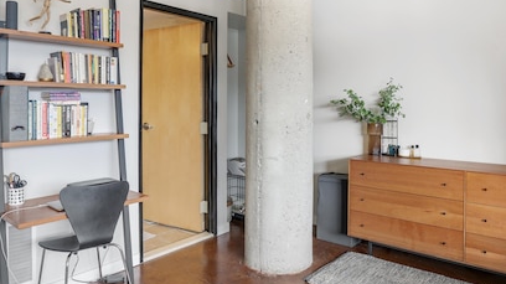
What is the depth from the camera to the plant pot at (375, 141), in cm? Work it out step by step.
Opposite edges: (374, 122), (374, 155)
Actual span across the view ≈ 30.4 cm
Span in the image = 155 - 122 = 33 px
Focal length ≈ 380 px
Depth = focal length · actual span / span in the image = 380 · 30.4 / 33 = 350.1 cm
